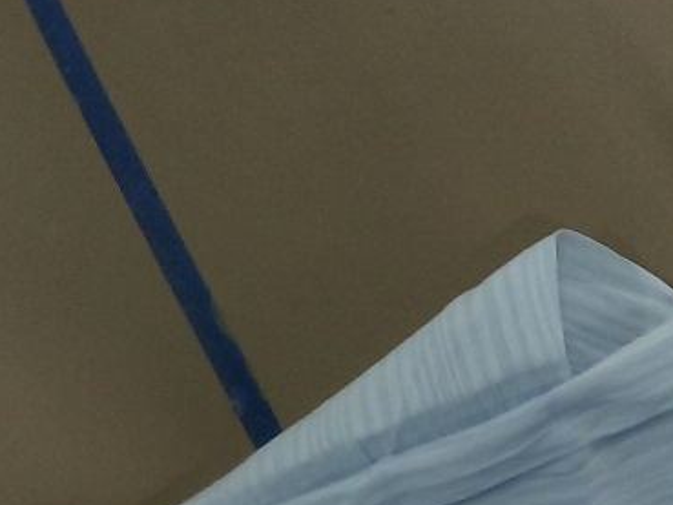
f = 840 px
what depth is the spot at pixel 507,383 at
217 mm
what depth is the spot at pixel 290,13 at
234 mm
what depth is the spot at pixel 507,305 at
215 mm
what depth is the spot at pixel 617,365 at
211 mm
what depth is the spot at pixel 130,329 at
250 mm
